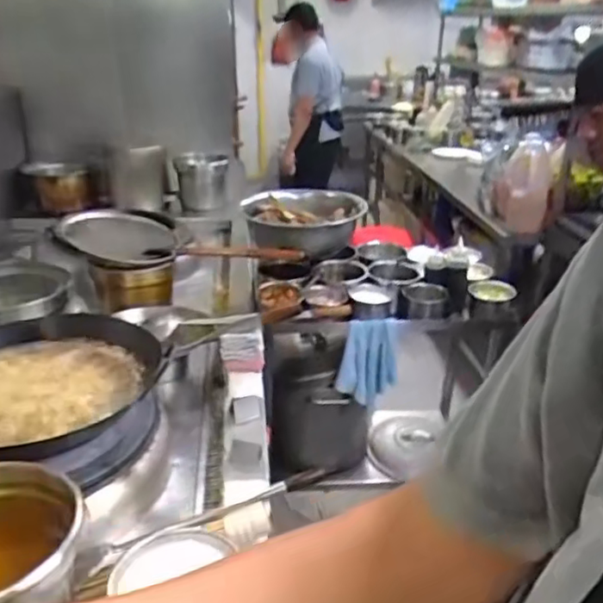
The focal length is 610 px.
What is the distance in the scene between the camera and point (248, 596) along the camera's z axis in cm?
35.6

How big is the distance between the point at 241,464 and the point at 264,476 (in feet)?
0.14

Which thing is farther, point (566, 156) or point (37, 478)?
point (566, 156)

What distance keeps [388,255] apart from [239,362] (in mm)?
571

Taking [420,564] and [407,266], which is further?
[407,266]

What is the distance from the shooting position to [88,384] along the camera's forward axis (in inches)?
41.16

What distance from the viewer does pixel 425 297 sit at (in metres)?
1.55

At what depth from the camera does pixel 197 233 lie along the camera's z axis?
2.15 meters

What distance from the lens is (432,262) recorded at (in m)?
1.64

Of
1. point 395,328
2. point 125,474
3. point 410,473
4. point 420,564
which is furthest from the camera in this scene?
point 410,473

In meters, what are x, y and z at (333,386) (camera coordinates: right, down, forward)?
(0.085, 0.224, 1.621)

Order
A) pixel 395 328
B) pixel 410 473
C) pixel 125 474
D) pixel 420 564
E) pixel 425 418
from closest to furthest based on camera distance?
1. pixel 420 564
2. pixel 125 474
3. pixel 395 328
4. pixel 410 473
5. pixel 425 418

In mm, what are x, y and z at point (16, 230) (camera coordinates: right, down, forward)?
(-1001, -250, 2155)

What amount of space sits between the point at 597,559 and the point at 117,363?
992 mm

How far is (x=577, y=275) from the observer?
0.980ft

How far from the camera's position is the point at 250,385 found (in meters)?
1.32

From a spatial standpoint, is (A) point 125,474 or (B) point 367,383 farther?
(B) point 367,383

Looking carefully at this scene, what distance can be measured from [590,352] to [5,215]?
2205 mm

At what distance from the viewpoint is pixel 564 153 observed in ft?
6.17

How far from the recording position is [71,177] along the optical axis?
7.505 feet

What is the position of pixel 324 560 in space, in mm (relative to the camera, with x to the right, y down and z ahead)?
(14, 158, 373)

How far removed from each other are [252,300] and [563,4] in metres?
1.40

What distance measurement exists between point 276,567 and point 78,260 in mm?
1520
